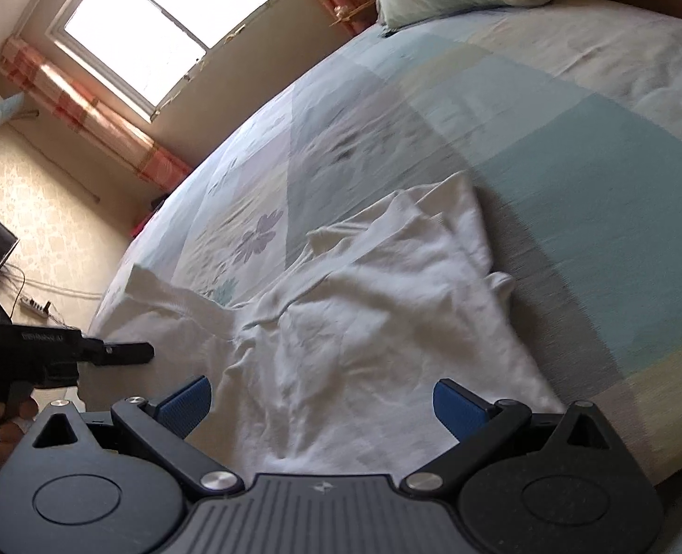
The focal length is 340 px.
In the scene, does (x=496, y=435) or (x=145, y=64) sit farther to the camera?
(x=145, y=64)

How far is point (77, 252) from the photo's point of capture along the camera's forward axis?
185.7cm

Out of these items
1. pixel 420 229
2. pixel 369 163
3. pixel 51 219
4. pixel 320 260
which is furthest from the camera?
pixel 51 219

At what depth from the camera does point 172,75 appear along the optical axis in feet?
6.92

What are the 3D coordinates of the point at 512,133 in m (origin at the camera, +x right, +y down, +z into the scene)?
(0.170, -0.143, 0.293)

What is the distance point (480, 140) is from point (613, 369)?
26.0cm

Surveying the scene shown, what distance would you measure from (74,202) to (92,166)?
38.8cm

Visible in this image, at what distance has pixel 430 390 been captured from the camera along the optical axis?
202mm

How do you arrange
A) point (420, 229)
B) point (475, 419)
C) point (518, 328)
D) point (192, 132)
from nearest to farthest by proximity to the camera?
point (475, 419), point (518, 328), point (420, 229), point (192, 132)

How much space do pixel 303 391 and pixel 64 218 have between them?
2.54 m

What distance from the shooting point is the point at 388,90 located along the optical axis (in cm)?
54.8

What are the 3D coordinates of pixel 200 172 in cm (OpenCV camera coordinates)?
(-61.2, -46.9, 139.5)

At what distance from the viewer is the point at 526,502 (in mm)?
45

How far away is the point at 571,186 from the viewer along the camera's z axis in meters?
0.22

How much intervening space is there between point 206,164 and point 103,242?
1.38 metres

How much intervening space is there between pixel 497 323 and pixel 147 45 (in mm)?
2933

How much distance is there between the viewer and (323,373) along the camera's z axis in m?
0.26

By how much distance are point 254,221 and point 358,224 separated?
10.55 inches

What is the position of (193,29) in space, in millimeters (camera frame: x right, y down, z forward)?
(-1041, -1851, 1903)

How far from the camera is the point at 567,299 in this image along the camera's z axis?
180mm

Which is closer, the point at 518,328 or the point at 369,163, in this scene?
the point at 518,328

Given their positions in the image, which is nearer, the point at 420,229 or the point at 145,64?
the point at 420,229

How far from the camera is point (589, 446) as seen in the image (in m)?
0.07
